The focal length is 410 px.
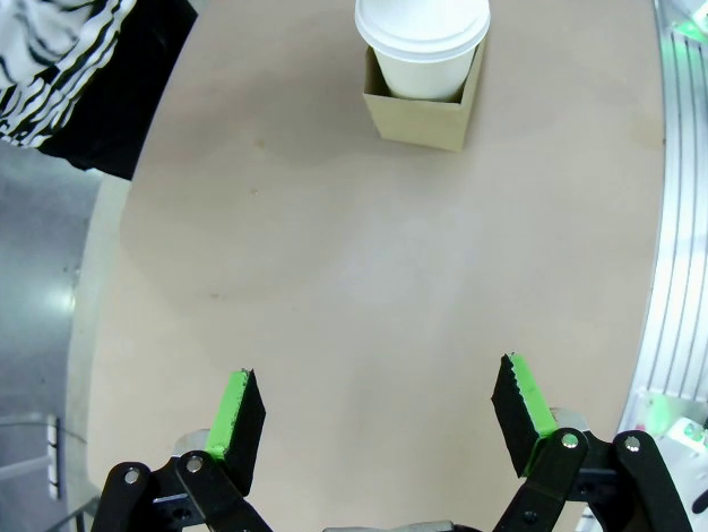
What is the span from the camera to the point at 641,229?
1.103 feet

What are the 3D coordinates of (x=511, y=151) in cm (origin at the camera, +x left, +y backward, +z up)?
(-15.4, -37.2, 11.3)

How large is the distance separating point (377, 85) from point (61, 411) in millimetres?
2174

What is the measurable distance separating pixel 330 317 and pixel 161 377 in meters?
0.222

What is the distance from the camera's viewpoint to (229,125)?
0.444 metres

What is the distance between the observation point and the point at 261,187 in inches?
16.78

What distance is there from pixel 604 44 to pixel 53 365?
234.5 cm

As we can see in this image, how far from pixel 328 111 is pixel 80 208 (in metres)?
1.798

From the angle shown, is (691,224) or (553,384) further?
(691,224)

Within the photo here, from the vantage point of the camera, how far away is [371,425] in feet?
1.236

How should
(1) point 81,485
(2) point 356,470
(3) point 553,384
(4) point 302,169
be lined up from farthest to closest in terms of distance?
(1) point 81,485, (4) point 302,169, (2) point 356,470, (3) point 553,384

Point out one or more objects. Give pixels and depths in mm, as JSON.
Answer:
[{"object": "cup", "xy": [422, 41], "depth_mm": 206}, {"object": "carrier", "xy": [424, 106], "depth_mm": 303}]

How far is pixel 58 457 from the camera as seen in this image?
1619 mm

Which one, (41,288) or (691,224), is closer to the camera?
(691,224)

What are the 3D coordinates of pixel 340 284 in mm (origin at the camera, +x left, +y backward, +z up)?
(13, -397, -18)

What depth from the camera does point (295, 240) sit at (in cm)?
41.1

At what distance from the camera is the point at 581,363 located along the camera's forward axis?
0.338 meters

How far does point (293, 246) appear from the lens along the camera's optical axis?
1.350 ft
